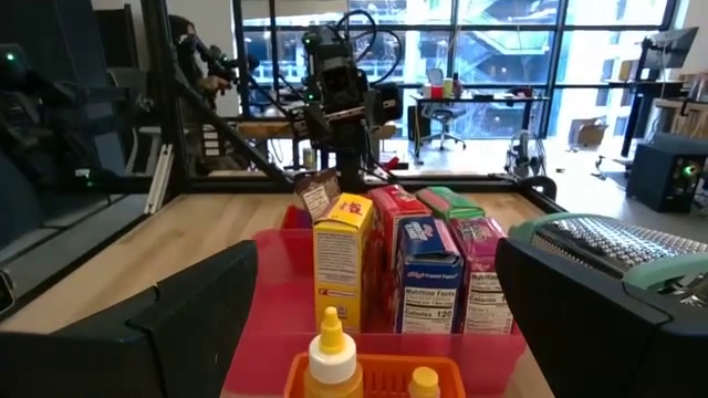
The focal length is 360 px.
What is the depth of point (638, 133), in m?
3.729
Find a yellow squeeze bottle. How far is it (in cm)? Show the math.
Location: (333, 374)
Edge pixels: (309, 352), (355, 352)
Span in the image = 355 - 309 = 46 px
Actual span ≈ 2.6 cm
Depth = focal length × actual span / span in the image = 360 × 2.6 / 46 = 20.3 cm
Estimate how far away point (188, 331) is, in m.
0.069
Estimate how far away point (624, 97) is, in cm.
403.3
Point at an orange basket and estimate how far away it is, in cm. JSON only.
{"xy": [389, 369], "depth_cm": 24.7}
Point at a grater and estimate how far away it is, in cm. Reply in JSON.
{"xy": [657, 260], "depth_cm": 25.3}
